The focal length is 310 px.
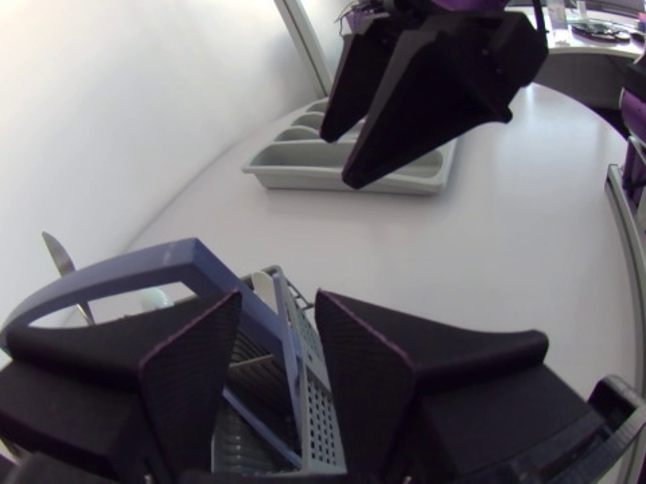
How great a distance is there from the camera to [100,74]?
1.597 feet

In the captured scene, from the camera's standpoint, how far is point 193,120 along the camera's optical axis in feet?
2.43

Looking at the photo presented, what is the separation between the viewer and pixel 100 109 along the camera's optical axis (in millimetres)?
509

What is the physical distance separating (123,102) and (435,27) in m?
0.73

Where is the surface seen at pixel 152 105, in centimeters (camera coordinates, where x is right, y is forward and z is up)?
(-42.2, 62.5, 34.4)

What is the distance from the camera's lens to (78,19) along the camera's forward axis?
15.31 inches

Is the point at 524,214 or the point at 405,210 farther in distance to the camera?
the point at 405,210

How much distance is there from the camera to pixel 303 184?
0.50 m

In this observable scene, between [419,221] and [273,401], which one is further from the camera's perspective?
[419,221]

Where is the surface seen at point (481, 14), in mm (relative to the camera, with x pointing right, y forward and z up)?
(65, 81, 84)

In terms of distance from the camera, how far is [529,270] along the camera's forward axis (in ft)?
0.87

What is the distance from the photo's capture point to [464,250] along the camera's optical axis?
316 mm

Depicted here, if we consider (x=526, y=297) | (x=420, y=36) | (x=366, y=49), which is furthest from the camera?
(x=526, y=297)

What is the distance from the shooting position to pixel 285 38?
40.49 inches

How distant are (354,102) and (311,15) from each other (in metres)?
1.38

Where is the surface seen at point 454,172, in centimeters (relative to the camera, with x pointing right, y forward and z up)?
(19.5, 41.2, 9.7)

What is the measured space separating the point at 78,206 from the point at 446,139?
697mm

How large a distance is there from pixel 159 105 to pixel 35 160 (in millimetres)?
353

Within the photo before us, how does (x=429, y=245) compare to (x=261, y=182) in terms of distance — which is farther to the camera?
(x=261, y=182)

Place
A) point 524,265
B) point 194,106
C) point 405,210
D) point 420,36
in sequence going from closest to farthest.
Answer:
point 420,36, point 524,265, point 405,210, point 194,106

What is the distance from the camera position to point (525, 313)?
0.777ft

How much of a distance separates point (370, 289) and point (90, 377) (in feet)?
1.00

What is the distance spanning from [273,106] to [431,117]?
101.6cm
